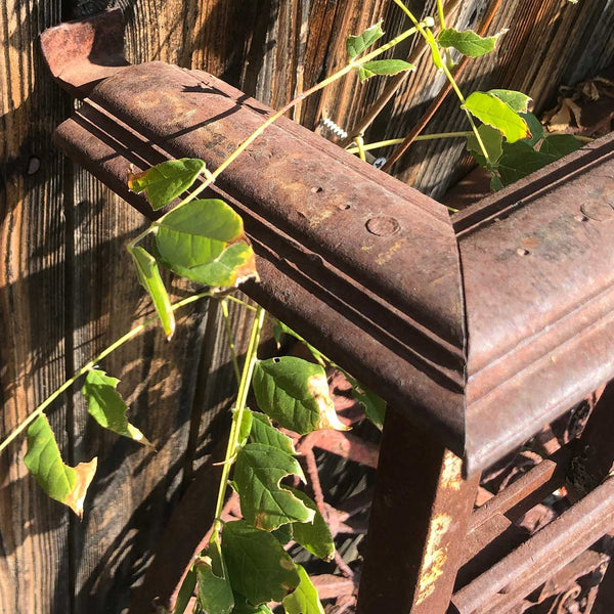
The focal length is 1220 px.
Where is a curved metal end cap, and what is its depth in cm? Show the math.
Pixel: (85, 51)
Edges: (52, 75), (123, 23)
Span in pixels = √((123 - 52)² + (75 - 23)²) = 88 px
True span ≈ 5.8 cm
Distance from the camera = focal length × true span / span in pixels = 1220 × 5.8 / 88 = 80.4 cm
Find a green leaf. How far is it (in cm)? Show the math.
Pixel: (55, 468)
Edges: (29, 428), (82, 516)
Span in pixels = √((82 - 29)² + (516 - 428)²) = 103 px
True span ≈ 7.1 cm
Distance from the camera = focal length × true span / span in pixels = 1220 × 7.1 / 103 = 84.1 cm
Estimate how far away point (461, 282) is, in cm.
61.9
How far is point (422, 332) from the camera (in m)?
0.609
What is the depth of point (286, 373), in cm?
79.2
